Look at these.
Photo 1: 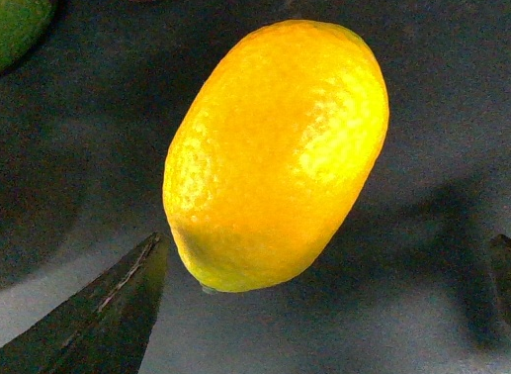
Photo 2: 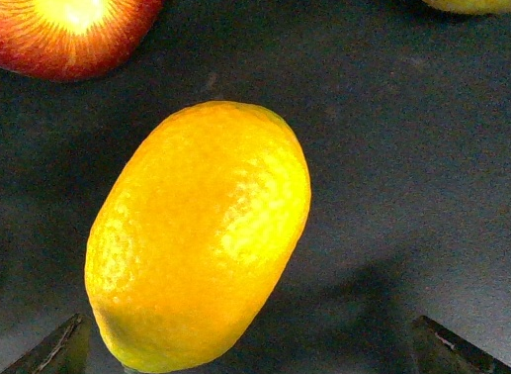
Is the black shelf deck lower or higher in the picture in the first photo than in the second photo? Higher
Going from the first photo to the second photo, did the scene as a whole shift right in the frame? No
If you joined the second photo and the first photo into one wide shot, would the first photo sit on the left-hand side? Yes
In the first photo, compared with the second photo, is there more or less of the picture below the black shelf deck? More
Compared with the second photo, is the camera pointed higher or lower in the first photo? Lower
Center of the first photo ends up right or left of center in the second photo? Left
